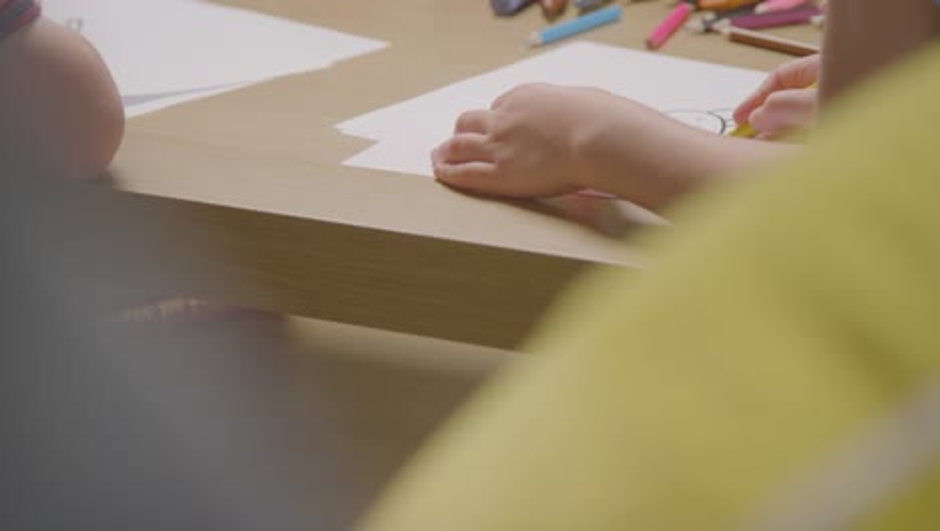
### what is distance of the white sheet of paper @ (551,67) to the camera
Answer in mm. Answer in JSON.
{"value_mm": 1239}

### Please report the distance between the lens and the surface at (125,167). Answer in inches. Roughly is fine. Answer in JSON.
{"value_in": 42}

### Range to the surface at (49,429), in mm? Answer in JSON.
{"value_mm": 1095}

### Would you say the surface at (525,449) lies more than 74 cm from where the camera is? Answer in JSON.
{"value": false}

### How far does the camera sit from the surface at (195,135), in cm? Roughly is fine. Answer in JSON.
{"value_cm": 112}

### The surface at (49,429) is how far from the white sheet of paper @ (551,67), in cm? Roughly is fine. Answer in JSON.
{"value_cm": 39}

